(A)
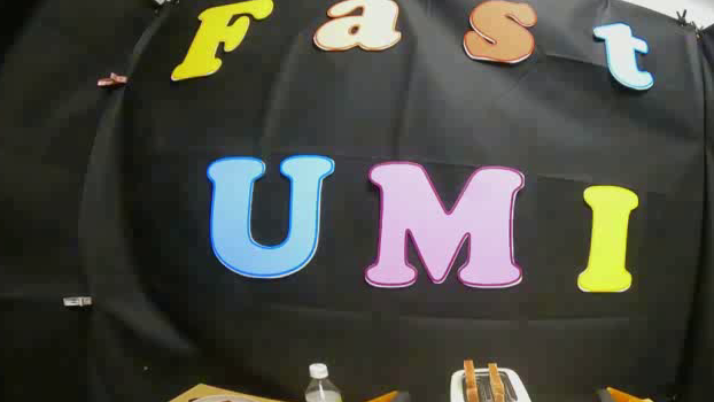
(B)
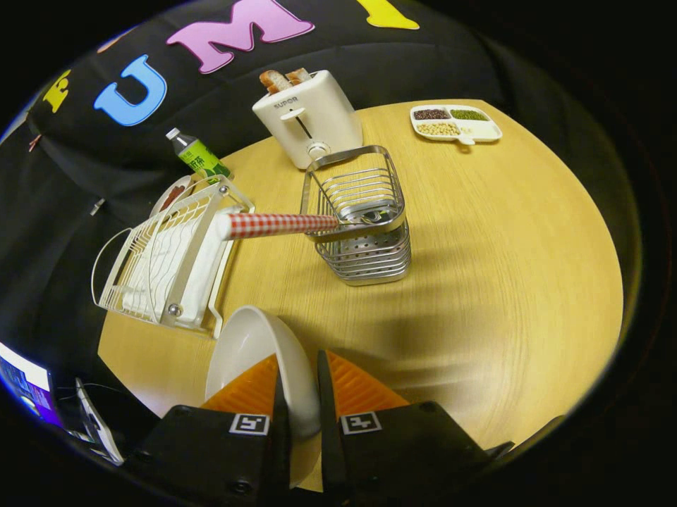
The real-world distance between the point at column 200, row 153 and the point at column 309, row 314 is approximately 0.431 metres.
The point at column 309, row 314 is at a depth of 0.237 metres.
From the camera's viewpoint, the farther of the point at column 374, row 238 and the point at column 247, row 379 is the point at column 374, row 238.
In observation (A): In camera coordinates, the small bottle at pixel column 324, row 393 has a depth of 0.521 metres.
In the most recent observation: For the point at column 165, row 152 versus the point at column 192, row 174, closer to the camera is the point at column 165, row 152.
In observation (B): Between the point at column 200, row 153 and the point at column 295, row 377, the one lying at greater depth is the point at column 200, row 153.
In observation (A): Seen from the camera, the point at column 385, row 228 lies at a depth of 0.787 metres.
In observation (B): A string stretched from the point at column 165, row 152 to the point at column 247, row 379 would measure 0.895 metres.
